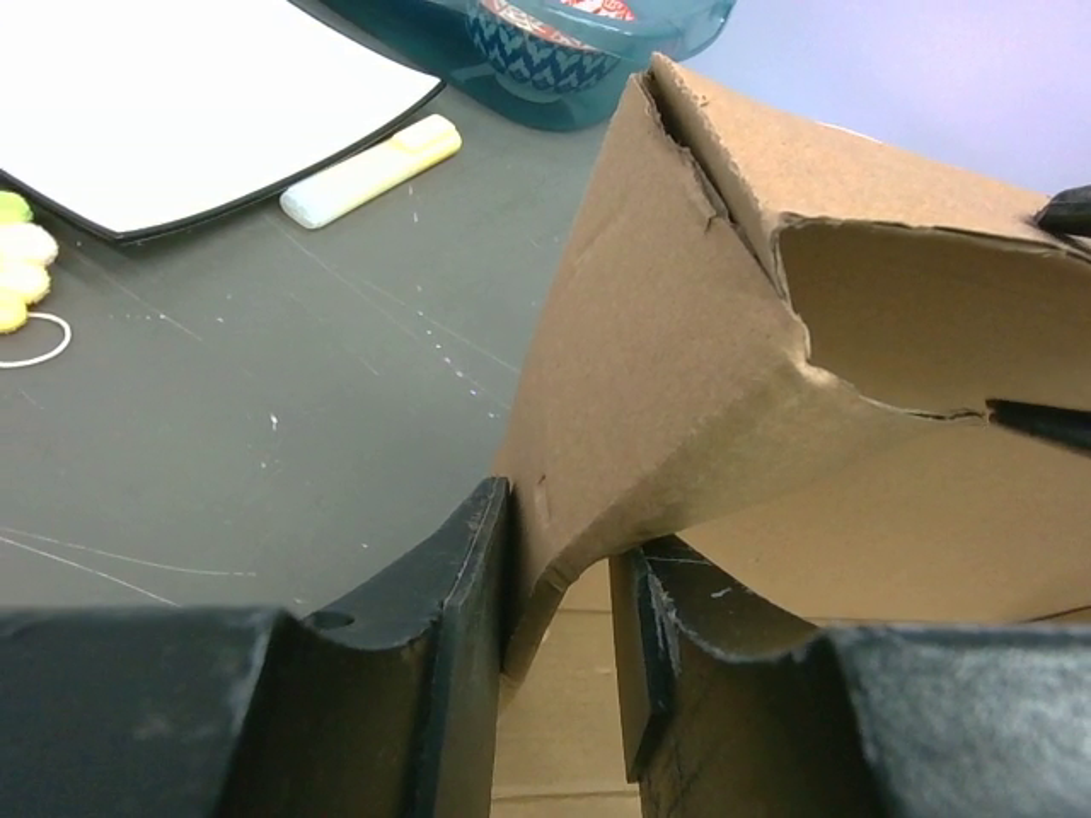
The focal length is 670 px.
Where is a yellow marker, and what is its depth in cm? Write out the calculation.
Position in the image: (346, 186)
Edge pixels: (362, 154), (382, 193)
Size in the image = √((382 - 362)² + (193 - 154)²) = 44 px
True size ≈ 2.2 cm
Depth = focal length · true size / size in the image = 670 · 2.2 / 44 = 33.5 cm
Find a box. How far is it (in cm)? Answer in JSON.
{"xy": [762, 401], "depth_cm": 7.3}
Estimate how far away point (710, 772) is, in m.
0.06
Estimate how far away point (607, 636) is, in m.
0.24
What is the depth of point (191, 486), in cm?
22.5
